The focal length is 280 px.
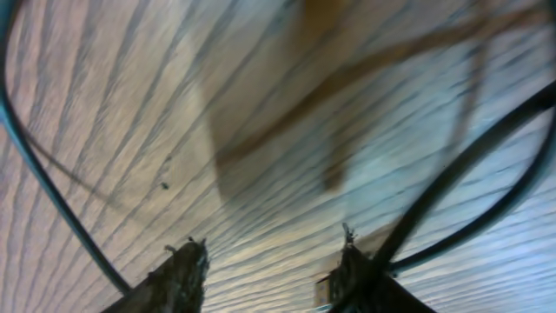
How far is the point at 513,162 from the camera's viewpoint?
0.282 feet

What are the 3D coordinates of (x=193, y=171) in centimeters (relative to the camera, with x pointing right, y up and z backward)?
(-3.2, -0.6, -11.1)

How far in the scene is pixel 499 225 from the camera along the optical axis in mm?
102

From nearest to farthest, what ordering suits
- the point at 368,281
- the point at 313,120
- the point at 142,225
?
1. the point at 368,281
2. the point at 313,120
3. the point at 142,225

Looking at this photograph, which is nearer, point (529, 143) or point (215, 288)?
point (529, 143)

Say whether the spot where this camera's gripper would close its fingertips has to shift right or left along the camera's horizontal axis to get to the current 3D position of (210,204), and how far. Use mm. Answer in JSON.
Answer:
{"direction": "left", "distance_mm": 28}

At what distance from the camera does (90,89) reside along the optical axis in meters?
0.096

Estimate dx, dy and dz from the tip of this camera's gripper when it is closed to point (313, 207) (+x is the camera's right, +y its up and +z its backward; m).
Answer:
(0.015, 0.014, -0.017)

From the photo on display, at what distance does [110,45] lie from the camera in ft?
0.279

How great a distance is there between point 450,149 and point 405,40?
1.52 inches

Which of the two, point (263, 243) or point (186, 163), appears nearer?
point (186, 163)

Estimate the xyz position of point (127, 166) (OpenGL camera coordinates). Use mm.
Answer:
(-61, -5, -116)

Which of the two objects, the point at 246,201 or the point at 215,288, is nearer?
the point at 246,201

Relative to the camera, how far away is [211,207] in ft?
0.400

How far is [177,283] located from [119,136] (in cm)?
6.5

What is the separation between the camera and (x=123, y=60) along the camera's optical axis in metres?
0.087

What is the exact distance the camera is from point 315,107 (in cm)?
8.6

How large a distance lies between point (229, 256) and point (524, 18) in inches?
5.50

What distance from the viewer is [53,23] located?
84 mm

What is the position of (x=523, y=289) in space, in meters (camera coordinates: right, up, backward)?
(0.108, -0.058, -0.121)

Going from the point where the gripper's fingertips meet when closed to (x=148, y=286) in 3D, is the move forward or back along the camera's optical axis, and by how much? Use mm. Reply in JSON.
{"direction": "back", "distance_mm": 32}

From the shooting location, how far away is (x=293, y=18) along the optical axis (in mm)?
72

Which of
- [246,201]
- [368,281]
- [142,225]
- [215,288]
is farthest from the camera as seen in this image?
[215,288]

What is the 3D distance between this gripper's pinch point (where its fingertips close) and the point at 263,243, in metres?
0.038

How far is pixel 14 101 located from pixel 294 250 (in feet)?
0.418

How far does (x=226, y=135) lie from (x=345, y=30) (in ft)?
0.165

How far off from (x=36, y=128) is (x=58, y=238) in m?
0.083
